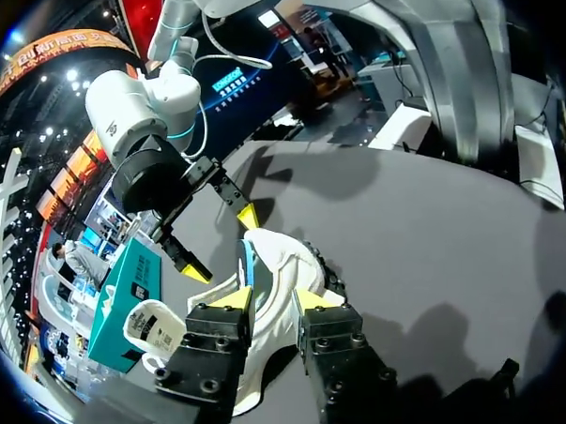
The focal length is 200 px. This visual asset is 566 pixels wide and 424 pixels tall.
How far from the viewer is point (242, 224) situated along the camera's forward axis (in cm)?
44.6

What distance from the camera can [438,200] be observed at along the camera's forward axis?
20.3cm

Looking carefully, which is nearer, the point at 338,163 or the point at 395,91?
the point at 338,163

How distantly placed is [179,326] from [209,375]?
154 millimetres

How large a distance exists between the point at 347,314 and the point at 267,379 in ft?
0.636

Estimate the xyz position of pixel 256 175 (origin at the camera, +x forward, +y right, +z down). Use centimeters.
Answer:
(57.5, -7.7, -10.6)

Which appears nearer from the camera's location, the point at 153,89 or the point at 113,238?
the point at 153,89

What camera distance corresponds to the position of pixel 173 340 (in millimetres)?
155

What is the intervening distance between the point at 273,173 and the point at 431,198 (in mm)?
394

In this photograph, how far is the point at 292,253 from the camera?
0.577 ft

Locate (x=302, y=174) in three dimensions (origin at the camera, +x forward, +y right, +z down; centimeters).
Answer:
(43.3, 4.3, -8.2)

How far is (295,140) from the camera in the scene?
253.3 centimetres

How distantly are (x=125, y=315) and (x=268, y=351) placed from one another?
1.204ft

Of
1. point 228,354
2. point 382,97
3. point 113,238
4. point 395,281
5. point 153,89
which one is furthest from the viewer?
point 113,238

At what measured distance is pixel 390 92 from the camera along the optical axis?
0.805 m

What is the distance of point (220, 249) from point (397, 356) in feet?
1.319

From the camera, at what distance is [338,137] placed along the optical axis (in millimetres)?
1960

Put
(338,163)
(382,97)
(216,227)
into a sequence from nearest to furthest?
1. (338,163)
2. (216,227)
3. (382,97)

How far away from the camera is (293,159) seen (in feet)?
1.663

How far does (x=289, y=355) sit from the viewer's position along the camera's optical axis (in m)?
0.192

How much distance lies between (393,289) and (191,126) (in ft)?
1.377

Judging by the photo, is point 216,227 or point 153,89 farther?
point 216,227

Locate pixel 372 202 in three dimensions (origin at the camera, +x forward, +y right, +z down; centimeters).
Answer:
(27.4, 13.2, -1.5)
